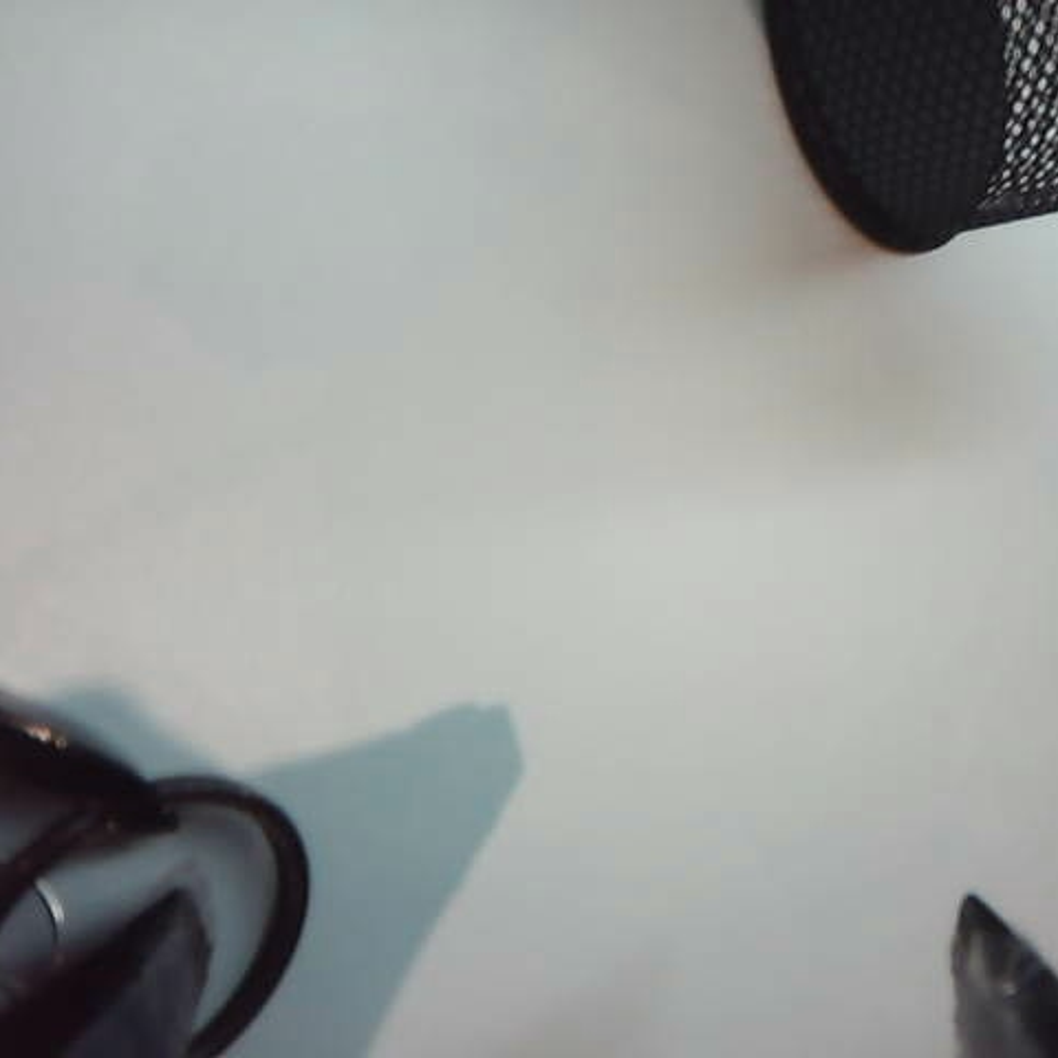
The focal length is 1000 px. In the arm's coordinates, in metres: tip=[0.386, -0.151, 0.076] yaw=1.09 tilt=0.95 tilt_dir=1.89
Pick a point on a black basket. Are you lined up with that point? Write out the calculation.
Black basket: pixel (946, 115)
Going straight down, the gripper lands at: (354, 858)
Gap right in the image ~ 0.109 m
Gap up in the image ~ 0.136 m
Image right, in the arm's axes = (cos(yaw), sin(yaw)) = (cos(1.09), sin(1.09)) = (0.462, 0.887)
Image up, in the arm's axes = (-sin(yaw), cos(yaw)) = (-0.887, 0.462)
Move = gap right * image right + gap up * image up = 0.109 * (0.462, 0.887) + 0.136 * (-0.887, 0.462) = (-0.070, 0.160) m
Goal = tip + move = (0.386, -0.151) + (-0.070, 0.160) = (0.316, 0.009) m
Length of the move = sqrt((-0.070)**2 + 0.160**2) = 0.175 m
Lined up (within 0.02 m)? 0.175 >= 0.02, so no
